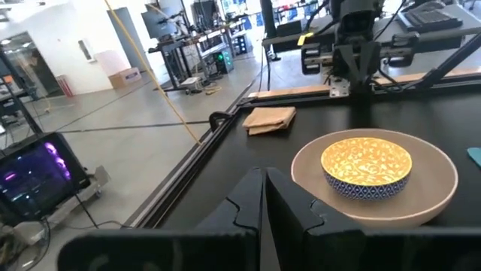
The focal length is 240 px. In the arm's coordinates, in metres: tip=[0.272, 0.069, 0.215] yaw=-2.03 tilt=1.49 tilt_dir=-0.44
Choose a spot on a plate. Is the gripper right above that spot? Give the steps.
Plate: pixel (421, 197)
Going straight down, the gripper lands: below the picture
Offset right in the picture ~ 0.195 m
Offset up in the picture ~ 0.177 m
Picture right, in the arm's axes = (cos(yaw), sin(yaw)) = (cos(-2.03), sin(-2.03)) = (-0.443, -0.896)
Picture up, in the arm's axes = (-sin(yaw), cos(yaw)) = (0.896, -0.443)
Move = offset right * picture right + offset up * picture up = 0.195 * (-0.443, -0.896) + 0.177 * (0.896, -0.443) = (0.072, -0.253) m
New position = tip + move = (0.272, 0.069) + (0.072, -0.253) = (0.344, -0.184) m
Length of the move = sqrt(0.072**2 + (-0.253)**2) = 0.263 m
Lined up (within 0.02 m)? 0.263 >= 0.02, so no
